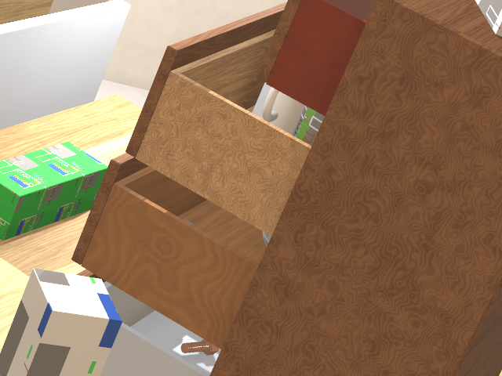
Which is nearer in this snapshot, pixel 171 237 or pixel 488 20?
pixel 488 20

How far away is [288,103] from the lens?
6.585 ft

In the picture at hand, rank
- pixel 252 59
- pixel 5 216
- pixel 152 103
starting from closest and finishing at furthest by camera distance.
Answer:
1. pixel 152 103
2. pixel 252 59
3. pixel 5 216

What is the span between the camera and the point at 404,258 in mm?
1726

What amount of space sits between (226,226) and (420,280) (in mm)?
432

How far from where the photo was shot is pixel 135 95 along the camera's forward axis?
5.037m

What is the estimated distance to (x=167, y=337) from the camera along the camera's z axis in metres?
2.119

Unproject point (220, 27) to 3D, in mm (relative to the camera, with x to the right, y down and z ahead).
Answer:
(-32, -168, 1900)

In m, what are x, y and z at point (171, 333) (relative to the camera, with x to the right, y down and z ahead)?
(-0.094, 0.171, 2.131)

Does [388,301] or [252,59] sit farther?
[252,59]

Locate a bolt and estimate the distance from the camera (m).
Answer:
(199, 347), 2.101 m

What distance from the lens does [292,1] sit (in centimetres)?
172.9

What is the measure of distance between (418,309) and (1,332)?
20.56 inches

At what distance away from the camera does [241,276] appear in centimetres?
182.2

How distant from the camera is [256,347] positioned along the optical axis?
71.36 inches

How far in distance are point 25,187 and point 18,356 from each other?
1.615 feet

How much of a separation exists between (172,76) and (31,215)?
495mm

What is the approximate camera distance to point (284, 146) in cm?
177.0
